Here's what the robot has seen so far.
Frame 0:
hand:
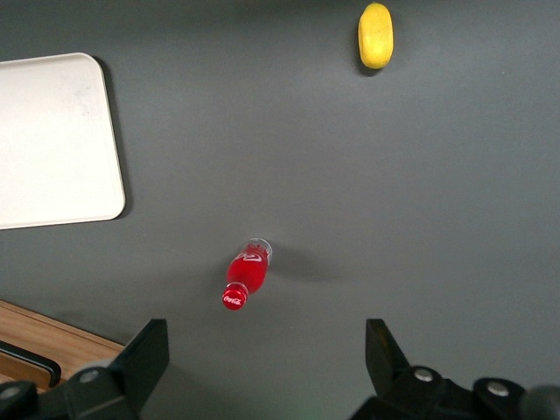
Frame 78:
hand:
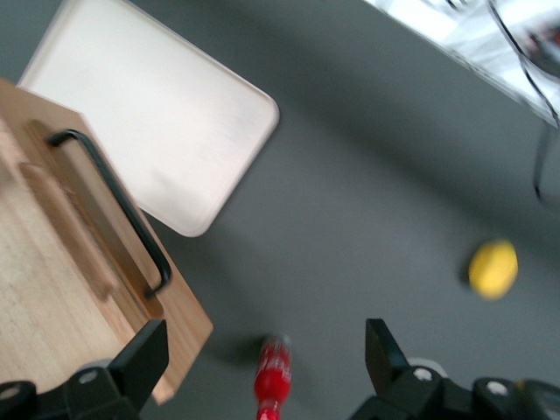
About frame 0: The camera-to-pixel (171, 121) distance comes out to 55.3 centimetres.
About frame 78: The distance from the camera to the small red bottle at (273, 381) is 45.5 centimetres.
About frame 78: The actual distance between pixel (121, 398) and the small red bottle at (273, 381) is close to 41.6 centimetres.
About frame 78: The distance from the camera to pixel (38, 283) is 32.8 centimetres.
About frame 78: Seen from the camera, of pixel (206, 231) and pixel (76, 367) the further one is pixel (206, 231).
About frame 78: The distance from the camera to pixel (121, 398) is 8.3 centimetres.
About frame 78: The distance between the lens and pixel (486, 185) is 56.1 centimetres.
